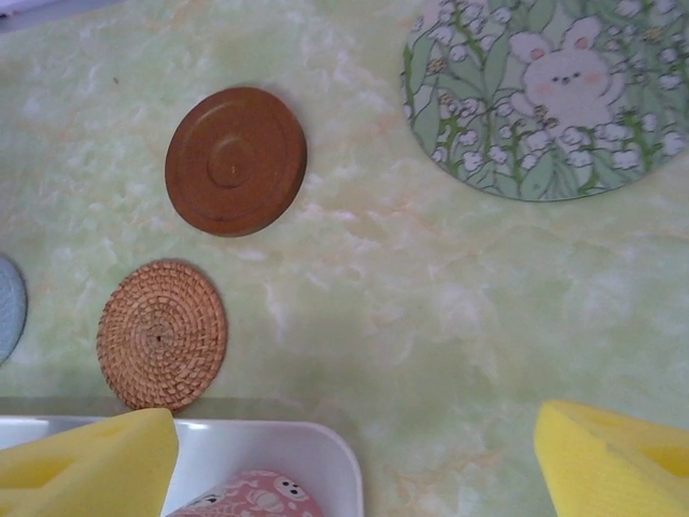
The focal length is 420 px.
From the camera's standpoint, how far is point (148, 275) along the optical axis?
30.8 cm

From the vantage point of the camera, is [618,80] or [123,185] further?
[123,185]

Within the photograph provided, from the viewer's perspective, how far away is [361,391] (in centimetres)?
25.6

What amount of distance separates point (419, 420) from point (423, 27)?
0.253 meters

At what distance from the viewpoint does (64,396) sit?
318 millimetres

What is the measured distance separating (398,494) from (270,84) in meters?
0.288

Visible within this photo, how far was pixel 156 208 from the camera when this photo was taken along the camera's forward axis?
32.1 centimetres

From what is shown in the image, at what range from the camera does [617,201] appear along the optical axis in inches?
9.16

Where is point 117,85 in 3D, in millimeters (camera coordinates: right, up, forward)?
(-195, 147, 352)

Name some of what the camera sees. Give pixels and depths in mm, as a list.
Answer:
- bunny-print coaster [544, 93]: 252 mm
- woven coaster [162, 334]: 297 mm
- brown coaster [237, 162]: 299 mm

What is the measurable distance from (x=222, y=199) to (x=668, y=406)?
0.290m

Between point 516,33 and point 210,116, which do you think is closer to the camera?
point 516,33

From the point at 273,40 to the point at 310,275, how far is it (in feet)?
0.598

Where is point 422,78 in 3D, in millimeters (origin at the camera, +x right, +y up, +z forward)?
(49, 119, 275)

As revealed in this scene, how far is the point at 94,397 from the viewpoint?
12.21 inches

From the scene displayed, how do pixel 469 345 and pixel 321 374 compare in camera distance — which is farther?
pixel 321 374

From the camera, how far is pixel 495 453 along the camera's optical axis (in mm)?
230

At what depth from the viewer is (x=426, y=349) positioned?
0.817ft
